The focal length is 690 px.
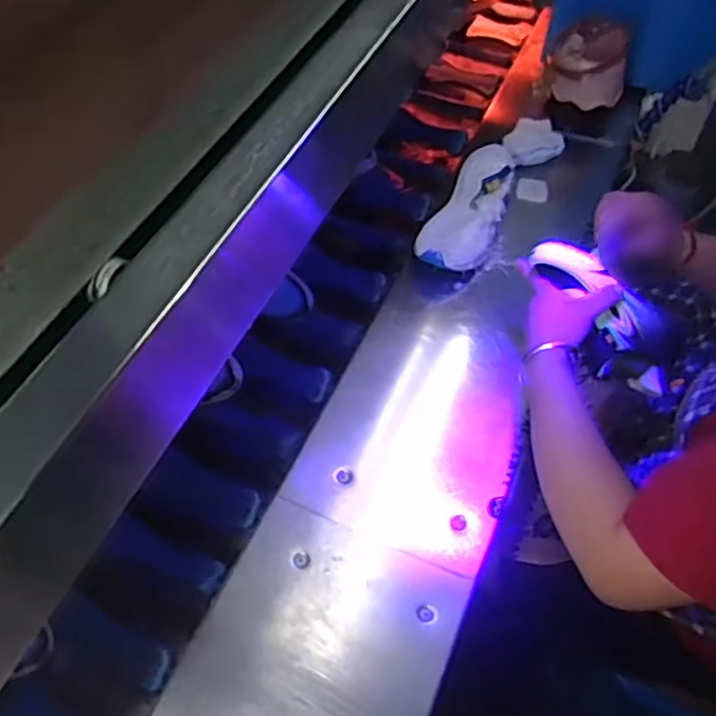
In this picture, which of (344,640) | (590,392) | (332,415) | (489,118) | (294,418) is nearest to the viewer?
(344,640)

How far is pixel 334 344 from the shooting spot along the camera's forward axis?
3.212ft

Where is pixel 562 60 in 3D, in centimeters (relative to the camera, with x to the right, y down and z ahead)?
(33.4, -48.5, 113.2)

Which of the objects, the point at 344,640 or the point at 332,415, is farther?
the point at 332,415

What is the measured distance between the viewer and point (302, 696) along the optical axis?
2.167 ft

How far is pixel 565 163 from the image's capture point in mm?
1209

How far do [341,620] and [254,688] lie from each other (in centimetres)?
10.5

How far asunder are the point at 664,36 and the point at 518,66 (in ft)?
0.84

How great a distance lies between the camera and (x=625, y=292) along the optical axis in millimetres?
735

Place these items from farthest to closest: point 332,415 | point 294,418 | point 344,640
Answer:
point 294,418 → point 332,415 → point 344,640

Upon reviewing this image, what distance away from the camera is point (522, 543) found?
906mm

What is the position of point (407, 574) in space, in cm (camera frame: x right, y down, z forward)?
(5.2, 22.9, 73.4)

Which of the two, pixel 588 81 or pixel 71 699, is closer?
pixel 71 699

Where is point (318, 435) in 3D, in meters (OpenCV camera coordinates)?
(-0.047, 0.093, 0.829)

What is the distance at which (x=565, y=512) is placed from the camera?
62.8 cm

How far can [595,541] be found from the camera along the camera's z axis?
602 millimetres

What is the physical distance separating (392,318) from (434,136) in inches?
25.02

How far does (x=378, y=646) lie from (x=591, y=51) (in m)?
0.95

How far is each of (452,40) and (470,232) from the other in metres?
0.67

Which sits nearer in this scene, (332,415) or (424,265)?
(332,415)

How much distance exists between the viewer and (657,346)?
30.23 inches

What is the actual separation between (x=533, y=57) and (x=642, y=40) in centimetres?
19.3

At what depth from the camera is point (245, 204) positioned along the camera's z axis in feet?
1.47
